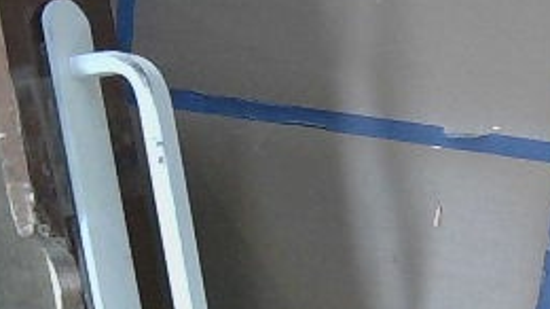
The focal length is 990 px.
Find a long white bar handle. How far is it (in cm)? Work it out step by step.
Position in the image: (77, 66)
Edge pixels: (87, 274), (198, 255)
Size in the image = √((198 - 87)² + (274 - 255)²) = 113 px
Real size ≈ 3.9 cm
Depth = focal length · real size / size in the image = 990 · 3.9 / 113 = 34.2 cm
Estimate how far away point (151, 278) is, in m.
0.392
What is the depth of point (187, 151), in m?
0.510
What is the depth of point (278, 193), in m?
0.500
